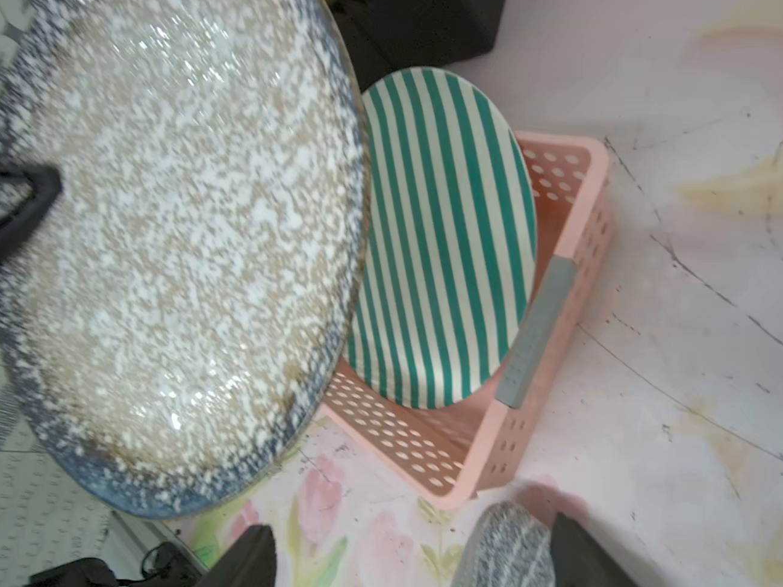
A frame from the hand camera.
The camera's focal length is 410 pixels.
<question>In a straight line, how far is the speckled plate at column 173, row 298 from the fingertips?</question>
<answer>0.170 metres</answer>
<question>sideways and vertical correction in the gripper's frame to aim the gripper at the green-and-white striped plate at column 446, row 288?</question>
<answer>right 0.028 metres, then down 0.035 metres</answer>
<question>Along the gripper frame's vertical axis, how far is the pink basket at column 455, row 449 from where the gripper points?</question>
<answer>down 0.138 metres</answer>
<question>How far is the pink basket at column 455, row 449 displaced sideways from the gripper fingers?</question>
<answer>right 0.035 metres</answer>
